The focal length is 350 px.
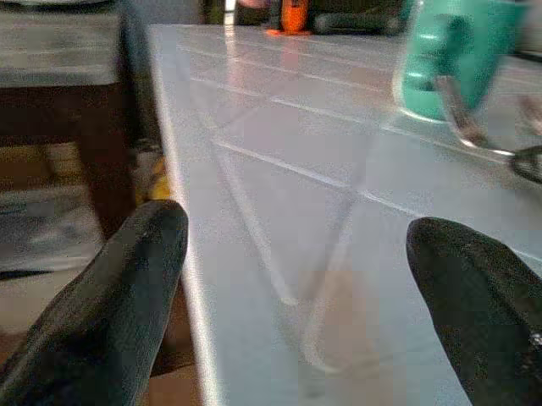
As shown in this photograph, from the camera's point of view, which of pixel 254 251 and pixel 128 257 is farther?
pixel 254 251

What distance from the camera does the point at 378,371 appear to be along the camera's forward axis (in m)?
0.109

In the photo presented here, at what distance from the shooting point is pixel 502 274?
6.8cm

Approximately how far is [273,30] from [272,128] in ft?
1.427

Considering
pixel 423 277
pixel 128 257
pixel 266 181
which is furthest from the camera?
pixel 266 181

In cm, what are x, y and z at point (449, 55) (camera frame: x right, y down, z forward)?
(13.8, -11.7, 27.2)

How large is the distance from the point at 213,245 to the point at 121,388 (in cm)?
9.1

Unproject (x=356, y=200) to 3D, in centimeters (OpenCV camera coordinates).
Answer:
(4.5, -0.1, 18.9)

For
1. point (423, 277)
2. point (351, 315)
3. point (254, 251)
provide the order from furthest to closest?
point (254, 251) → point (351, 315) → point (423, 277)

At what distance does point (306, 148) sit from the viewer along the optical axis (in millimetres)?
238

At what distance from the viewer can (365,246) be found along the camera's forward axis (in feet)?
0.517

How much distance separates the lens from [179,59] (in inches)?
16.66

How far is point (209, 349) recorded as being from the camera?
0.118 meters

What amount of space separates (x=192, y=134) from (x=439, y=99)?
0.206 metres

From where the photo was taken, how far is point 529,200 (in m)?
0.202

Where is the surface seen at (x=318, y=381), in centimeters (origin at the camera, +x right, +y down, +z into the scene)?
(1.3, 5.5, 10.5)

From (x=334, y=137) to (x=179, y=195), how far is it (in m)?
0.127

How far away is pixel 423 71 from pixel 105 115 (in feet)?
1.116

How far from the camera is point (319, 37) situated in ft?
2.027

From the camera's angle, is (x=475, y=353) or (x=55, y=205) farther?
(x=55, y=205)

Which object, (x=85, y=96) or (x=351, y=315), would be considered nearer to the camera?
(x=351, y=315)

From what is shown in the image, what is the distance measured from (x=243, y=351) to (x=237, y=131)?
6.85 inches

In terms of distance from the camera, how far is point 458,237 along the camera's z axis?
0.082 meters
